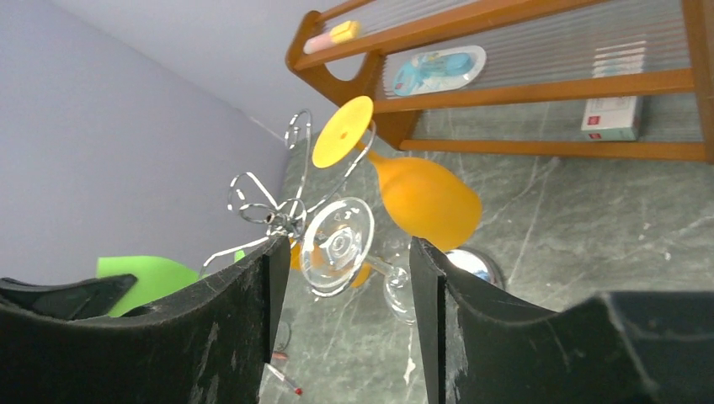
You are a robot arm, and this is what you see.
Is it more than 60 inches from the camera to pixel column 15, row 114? no
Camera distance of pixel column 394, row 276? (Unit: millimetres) 312 millimetres
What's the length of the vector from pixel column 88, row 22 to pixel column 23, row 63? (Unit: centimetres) 17 centimetres
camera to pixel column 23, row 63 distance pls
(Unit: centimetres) 70 centimetres
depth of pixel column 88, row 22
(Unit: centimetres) 80 centimetres
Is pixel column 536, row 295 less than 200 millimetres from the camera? no
